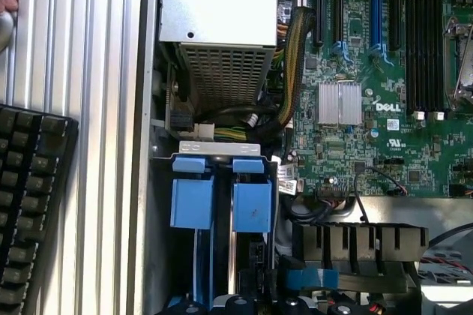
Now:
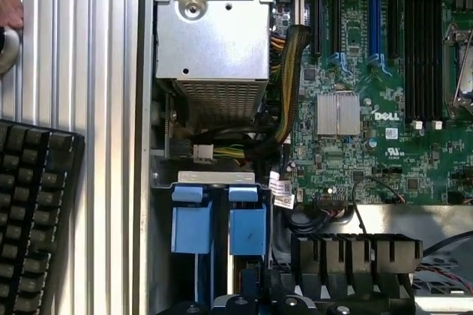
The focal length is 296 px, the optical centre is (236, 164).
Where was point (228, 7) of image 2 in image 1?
out of view
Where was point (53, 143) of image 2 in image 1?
[45, 126]
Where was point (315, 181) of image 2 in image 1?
[316, 172]
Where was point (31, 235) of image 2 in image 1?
[18, 222]
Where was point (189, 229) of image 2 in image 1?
[190, 203]
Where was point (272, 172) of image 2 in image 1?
[274, 156]
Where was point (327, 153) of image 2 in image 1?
[329, 143]
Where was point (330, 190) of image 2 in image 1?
[331, 181]
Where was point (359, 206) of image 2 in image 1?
[361, 197]
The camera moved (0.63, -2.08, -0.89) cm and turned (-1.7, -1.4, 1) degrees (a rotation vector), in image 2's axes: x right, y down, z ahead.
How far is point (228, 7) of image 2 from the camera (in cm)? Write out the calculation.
Same point in image 1: out of view, so can't triangulate
Estimated depth ≈ 16.2 cm
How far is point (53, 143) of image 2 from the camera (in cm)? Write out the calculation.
Same point in image 1: (45, 126)
Lens distortion: small
With the camera's turn undone = (45, 126) rotated by (1.7, 1.4, -1) degrees = (54, 121)
Disparity in y = 121 - 143 = -22 px
Pixels from centre = 121 - 164 = -43 px
Depth = (focal length · move down - pixels from centre · move ahead) / disparity = (296 · (-2.08) - (-43) · (-0.89)) / (-22) = (-615.68 - 38.27) / (-22) = -653.95 / (-22) = 29.7 cm
